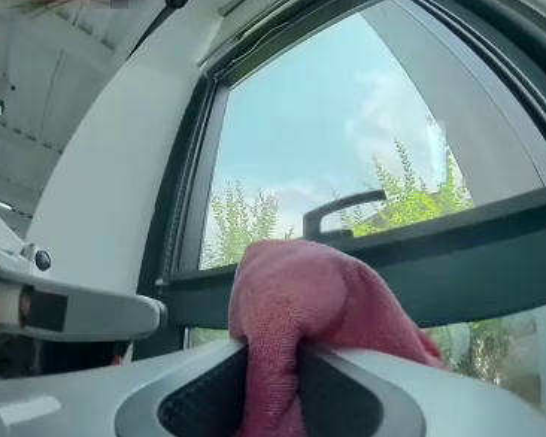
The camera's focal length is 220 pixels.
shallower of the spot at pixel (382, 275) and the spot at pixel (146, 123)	The spot at pixel (382, 275).
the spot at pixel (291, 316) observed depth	9.5 cm.
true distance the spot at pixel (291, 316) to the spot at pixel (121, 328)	9.1 cm.
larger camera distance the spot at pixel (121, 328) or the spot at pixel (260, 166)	The spot at pixel (260, 166).
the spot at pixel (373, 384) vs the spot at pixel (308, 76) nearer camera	The spot at pixel (373, 384).
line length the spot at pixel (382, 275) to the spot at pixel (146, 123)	64.8 cm.
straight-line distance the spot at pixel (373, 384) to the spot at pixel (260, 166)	52.9 cm.
